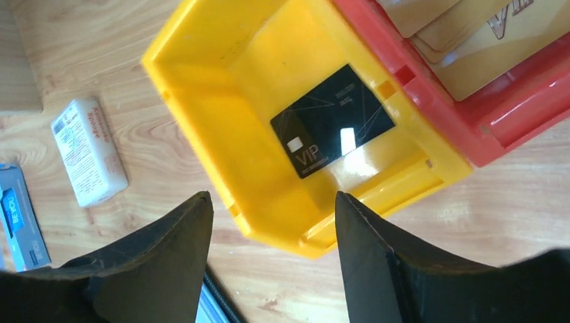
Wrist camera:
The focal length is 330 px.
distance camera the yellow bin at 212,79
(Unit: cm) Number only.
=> 25.3
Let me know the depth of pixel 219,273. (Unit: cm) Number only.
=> 32.4
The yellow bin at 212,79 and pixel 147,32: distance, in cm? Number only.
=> 12.7
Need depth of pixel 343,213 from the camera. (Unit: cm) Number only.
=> 13.0
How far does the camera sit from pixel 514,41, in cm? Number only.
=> 17.8
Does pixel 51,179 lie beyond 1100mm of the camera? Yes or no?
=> No.
